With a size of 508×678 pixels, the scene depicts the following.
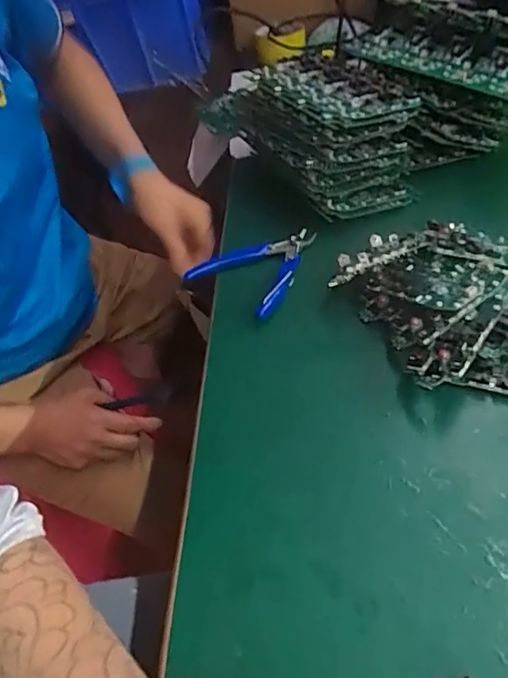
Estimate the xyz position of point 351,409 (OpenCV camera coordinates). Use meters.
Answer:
(0.071, 0.052, 0.405)

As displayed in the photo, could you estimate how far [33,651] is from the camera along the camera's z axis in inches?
10.30

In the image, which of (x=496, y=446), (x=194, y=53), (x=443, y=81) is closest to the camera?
(x=496, y=446)

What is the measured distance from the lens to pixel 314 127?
0.548 meters

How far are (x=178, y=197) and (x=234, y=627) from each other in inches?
17.76

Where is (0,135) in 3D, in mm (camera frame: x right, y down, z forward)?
(-230, -184, 502)

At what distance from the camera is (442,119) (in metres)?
0.594

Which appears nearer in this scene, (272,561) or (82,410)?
(272,561)

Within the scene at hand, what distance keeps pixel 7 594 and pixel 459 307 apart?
13.14 inches

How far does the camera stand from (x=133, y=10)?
88.8cm

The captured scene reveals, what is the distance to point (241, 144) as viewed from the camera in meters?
0.685

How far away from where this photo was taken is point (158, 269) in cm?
95.4

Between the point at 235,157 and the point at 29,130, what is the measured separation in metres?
0.283

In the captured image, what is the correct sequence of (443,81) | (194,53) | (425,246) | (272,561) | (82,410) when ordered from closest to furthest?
(272,561) < (425,246) < (443,81) < (82,410) < (194,53)

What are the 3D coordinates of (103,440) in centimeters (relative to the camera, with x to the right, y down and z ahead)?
(-17.4, 11.8, 64.4)

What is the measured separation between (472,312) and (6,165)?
1.416 feet

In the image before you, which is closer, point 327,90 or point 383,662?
point 383,662

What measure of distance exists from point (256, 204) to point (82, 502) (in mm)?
446

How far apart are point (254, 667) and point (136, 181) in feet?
1.617

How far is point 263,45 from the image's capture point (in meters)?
0.920

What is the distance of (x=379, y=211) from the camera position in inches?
22.32

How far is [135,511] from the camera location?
0.671 meters

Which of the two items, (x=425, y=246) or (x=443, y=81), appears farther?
(x=443, y=81)
